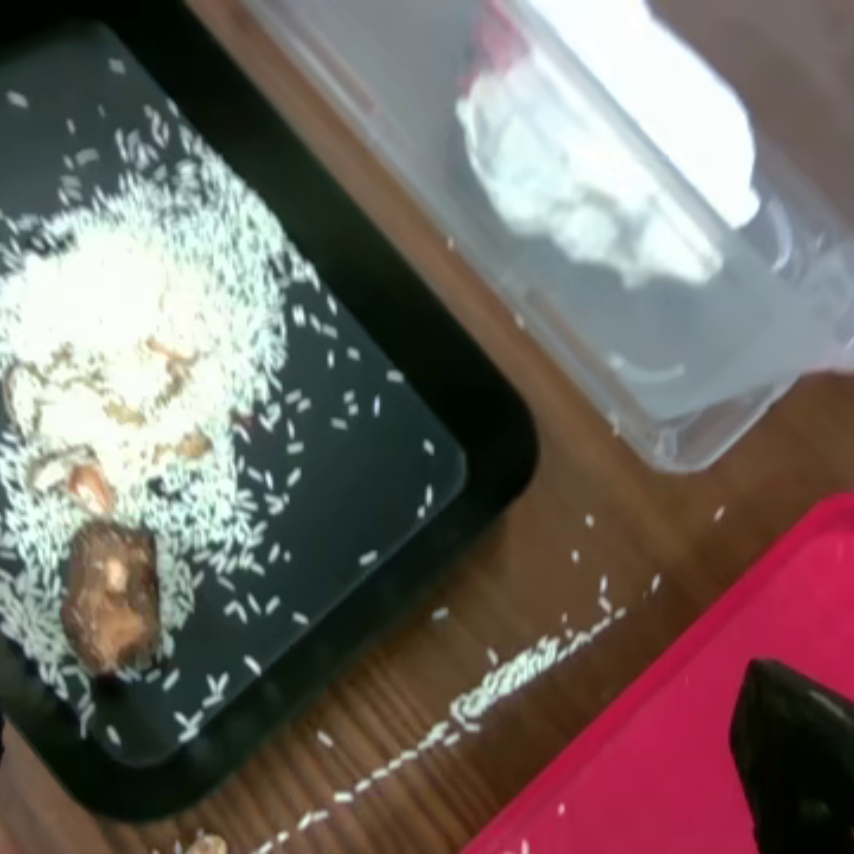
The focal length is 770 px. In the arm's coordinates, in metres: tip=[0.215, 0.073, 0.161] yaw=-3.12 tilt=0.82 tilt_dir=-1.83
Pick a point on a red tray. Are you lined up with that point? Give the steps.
Red tray: at (852, 606)
Going straight down, the gripper lands at: (210, 689)
Error right in the picture ≈ 0.277 m
Error up in the picture ≈ 0.035 m
Picture right, in the arm's axes = (cos(yaw), sin(yaw)) = (cos(-3.12), sin(-3.12)) = (-1.000, -0.022)
Picture up, in the arm's axes = (-sin(yaw), cos(yaw)) = (0.022, -1.000)
Move = error right × picture right + error up × picture up = 0.277 × (-1.000, -0.022) + 0.035 × (0.022, -1.000) = (-0.276, -0.041) m
Goal = tip + move = (0.215, 0.073) + (-0.276, -0.041) = (-0.061, 0.032) m
Length of the move = √((-0.276)² + (-0.041)²) = 0.279 m
Lined up (within 0.02 m)? 0.279 ≥ 0.02, so no
